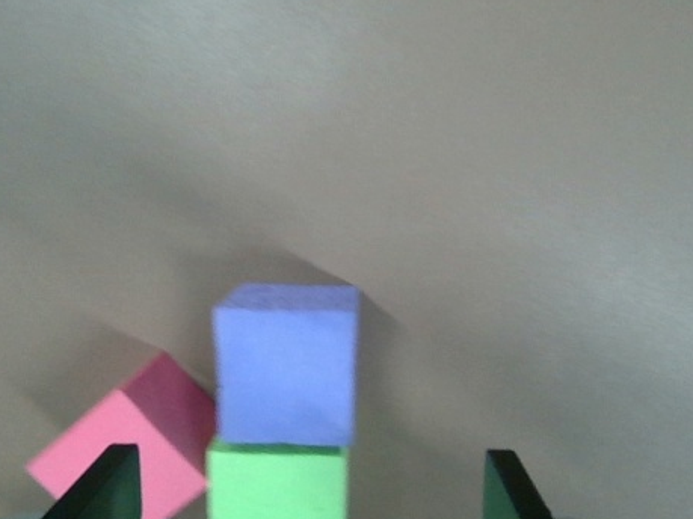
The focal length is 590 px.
Are the camera and the spot at (286,314) separated by more than 18 inches?
No
please estimate depth for the spot at (417,482)
Roughly 12.7 inches.
Give the 3D distance separating the spot at (290,272) and the spot at (665,107).
It comes to 8.1 inches.
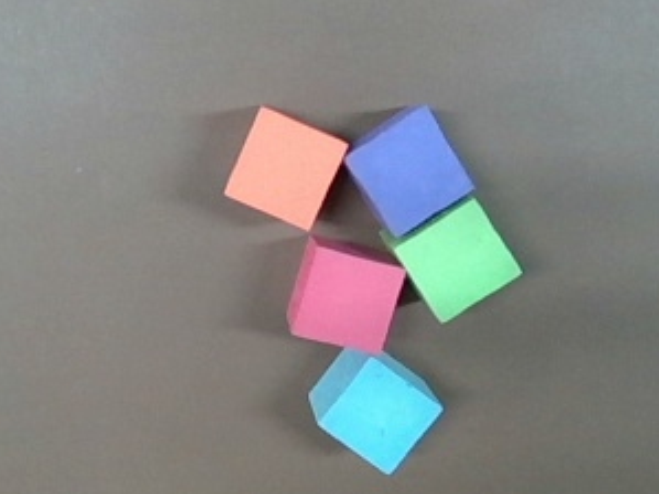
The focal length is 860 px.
Are the camera and the spot at (349,349) separated by more than 50 inches?
No
please estimate depth for the spot at (245,31)
Roughly 22.8 inches.
Give the 3D distance separating the spot at (349,349) and the spot at (232,102).
It comes to 7.5 inches.
